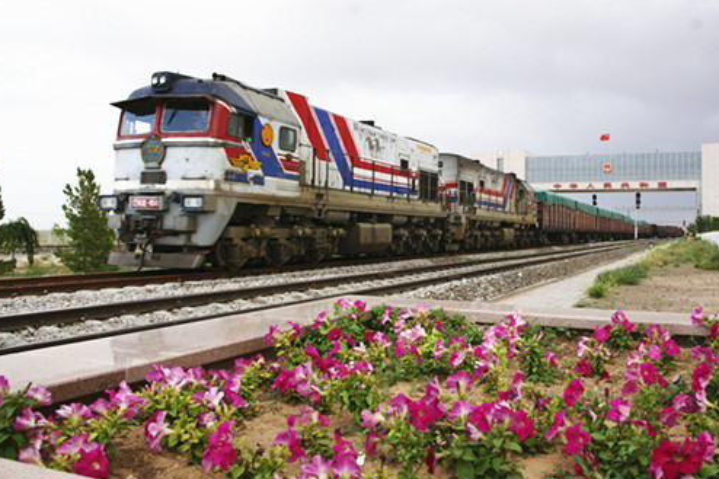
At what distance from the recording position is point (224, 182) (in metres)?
11.9

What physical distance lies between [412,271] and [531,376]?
11.1m

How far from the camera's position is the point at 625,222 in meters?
69.3

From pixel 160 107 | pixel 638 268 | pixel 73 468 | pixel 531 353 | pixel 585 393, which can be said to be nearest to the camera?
pixel 73 468

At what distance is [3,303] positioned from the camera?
8.46 metres

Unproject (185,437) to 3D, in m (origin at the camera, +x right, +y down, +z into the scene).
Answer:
(-0.78, 0.89, 2.80)

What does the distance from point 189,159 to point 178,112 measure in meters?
1.08

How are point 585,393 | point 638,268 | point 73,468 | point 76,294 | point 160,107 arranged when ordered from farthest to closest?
point 638,268 → point 160,107 → point 76,294 → point 585,393 → point 73,468

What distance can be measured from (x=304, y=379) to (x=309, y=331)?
121cm

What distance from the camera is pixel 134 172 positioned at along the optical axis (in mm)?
12379

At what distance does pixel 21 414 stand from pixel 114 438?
40cm

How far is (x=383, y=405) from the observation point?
302cm

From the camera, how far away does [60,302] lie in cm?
871

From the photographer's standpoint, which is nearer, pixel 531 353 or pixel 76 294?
pixel 531 353

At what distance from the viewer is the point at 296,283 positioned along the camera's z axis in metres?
10.9

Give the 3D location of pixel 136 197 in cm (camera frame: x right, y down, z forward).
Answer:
(-431, -83, 1198)

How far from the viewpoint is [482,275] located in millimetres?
14776

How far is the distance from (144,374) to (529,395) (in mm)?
2109

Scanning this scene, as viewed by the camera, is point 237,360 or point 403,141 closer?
point 237,360

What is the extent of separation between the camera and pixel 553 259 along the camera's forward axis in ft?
73.3

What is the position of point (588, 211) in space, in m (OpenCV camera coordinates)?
(19.88, -2.40, 51.17)

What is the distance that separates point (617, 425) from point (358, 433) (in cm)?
125

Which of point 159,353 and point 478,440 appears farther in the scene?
point 159,353
